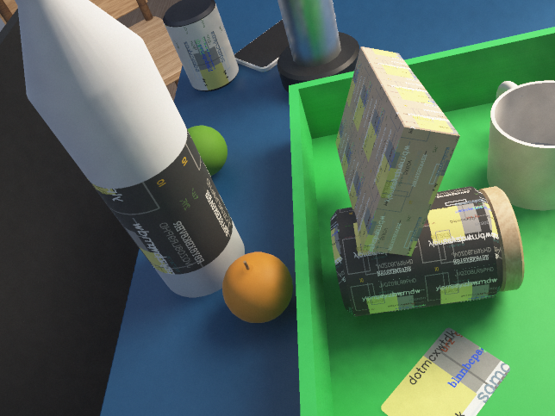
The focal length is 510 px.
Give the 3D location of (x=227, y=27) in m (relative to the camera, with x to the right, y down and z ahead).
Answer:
(-0.083, -0.303, 0.851)

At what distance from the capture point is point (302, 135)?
50.5cm

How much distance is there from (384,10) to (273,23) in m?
0.178

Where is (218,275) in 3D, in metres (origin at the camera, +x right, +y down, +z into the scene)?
(-0.056, 0.063, 0.478)

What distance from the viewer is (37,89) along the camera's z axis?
32.9 centimetres

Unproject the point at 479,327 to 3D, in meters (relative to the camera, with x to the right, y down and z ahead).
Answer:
(0.159, 0.094, 0.398)

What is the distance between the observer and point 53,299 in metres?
0.784

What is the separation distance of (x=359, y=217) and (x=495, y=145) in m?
0.157

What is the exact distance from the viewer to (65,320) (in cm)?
80.3

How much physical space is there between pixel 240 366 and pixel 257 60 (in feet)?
1.528

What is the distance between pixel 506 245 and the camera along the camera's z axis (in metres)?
0.356

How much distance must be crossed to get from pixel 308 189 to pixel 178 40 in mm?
323

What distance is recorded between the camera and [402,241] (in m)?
0.357

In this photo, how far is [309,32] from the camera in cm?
60.8

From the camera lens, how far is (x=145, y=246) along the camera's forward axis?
44.1 centimetres

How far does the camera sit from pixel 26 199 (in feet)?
2.496
